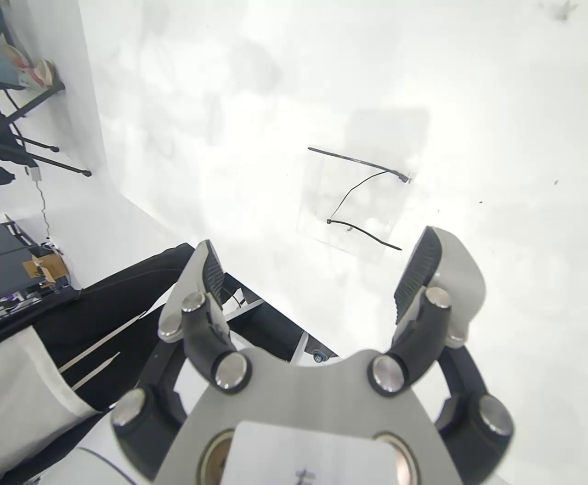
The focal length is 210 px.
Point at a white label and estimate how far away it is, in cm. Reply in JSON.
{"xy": [266, 453], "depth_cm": 4.4}
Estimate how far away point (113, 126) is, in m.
0.349
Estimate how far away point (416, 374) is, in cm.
6.0
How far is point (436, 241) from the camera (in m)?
0.088
